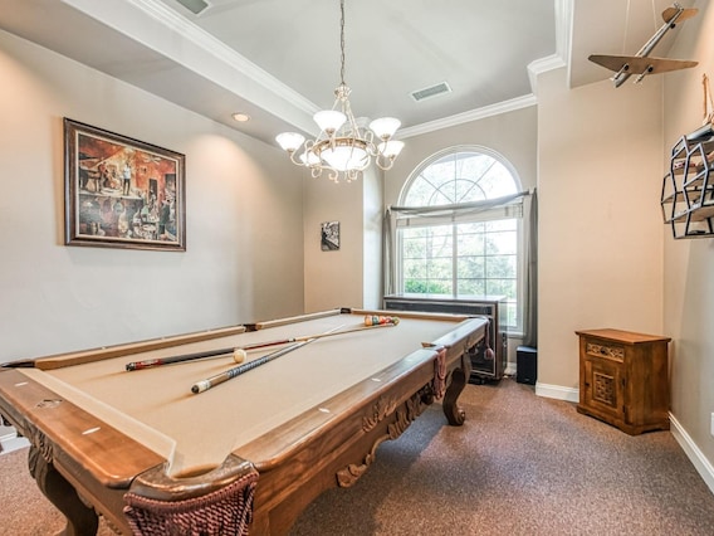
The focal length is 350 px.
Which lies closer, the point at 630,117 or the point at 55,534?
the point at 55,534

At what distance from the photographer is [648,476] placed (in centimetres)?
201

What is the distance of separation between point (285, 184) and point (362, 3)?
2.45m

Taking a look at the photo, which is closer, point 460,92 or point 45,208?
point 45,208

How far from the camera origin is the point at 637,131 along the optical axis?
2.86 metres

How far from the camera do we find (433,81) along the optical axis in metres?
3.45

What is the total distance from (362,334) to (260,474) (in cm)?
158

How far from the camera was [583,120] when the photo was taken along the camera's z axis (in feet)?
10.1

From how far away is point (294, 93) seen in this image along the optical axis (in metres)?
3.66

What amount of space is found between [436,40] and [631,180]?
1.93 m

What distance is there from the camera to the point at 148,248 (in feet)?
9.64

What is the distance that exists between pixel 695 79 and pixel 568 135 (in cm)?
97

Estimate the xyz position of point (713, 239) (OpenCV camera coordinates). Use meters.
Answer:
(1.93, -0.15, 1.97)

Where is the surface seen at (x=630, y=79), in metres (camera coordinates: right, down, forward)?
(2.17, -1.50, 2.87)

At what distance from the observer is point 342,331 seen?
2.36m

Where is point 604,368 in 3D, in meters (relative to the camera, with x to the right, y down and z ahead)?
(1.85, 0.75, 2.70)

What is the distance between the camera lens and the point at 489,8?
252cm

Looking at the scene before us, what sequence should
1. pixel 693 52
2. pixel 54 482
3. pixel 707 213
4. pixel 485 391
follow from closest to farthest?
pixel 54 482, pixel 707 213, pixel 693 52, pixel 485 391

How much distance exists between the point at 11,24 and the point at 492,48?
11.4 ft

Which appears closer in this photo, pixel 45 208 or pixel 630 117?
pixel 45 208

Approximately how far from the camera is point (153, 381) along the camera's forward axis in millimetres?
1297

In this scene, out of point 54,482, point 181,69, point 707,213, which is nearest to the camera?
point 54,482

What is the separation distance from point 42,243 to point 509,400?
3.88 metres
